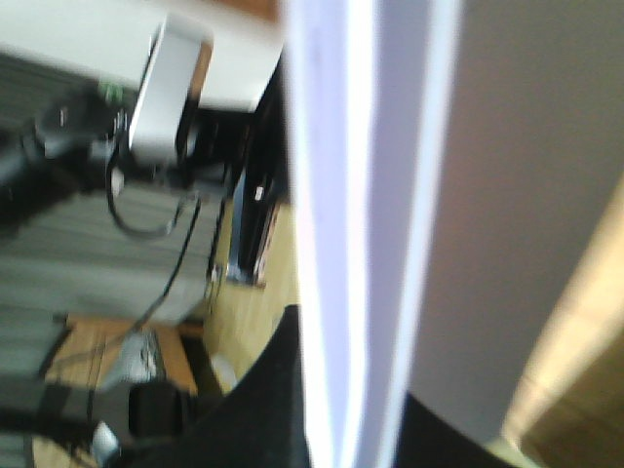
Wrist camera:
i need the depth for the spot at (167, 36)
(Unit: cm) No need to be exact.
Roughly 24 cm.

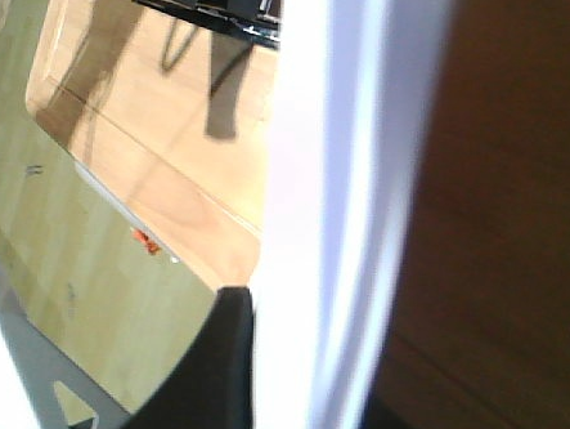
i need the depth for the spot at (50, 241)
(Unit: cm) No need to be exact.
Roughly 205 cm.

